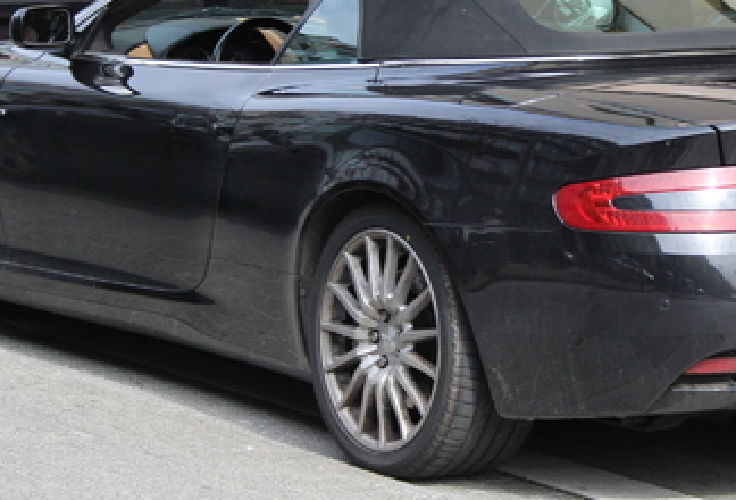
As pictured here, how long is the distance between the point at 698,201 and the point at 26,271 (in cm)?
273

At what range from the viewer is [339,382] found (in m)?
6.01

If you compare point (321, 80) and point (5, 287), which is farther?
point (5, 287)

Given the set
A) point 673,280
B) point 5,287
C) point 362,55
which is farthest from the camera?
point 5,287

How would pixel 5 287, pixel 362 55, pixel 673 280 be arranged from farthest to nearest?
pixel 5 287
pixel 362 55
pixel 673 280

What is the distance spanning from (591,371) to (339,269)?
0.91 meters

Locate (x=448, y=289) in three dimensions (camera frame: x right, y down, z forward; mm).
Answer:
(196, 97, 5584)

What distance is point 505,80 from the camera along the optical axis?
580 cm

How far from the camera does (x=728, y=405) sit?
529cm

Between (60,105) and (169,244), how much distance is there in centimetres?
73

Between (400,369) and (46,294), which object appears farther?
(46,294)

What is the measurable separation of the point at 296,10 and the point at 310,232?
0.82 metres

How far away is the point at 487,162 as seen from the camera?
5483 mm

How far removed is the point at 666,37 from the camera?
19.9ft

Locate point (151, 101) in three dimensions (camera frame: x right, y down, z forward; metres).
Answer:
(-0.62, -0.43, 6.65)

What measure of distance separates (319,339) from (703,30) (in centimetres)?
133

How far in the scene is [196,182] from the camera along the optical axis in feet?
21.1

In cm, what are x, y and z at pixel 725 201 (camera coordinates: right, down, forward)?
(81, -11, 518)

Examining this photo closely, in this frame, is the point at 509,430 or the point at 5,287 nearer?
the point at 509,430

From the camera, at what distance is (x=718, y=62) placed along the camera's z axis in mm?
6019

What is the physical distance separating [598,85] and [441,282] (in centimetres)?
63

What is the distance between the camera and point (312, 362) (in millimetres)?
6082

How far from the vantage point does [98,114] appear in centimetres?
683
